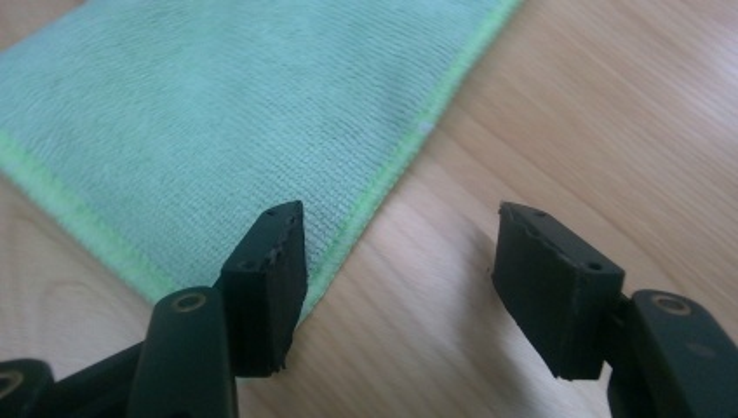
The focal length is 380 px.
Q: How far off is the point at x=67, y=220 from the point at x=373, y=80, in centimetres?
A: About 10.7 cm
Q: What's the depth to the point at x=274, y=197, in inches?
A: About 4.0 in
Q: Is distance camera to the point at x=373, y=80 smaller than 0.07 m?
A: No
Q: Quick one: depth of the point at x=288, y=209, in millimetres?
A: About 90 mm
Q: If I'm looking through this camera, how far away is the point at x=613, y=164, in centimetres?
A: About 12.3 cm
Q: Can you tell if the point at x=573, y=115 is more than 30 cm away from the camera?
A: No
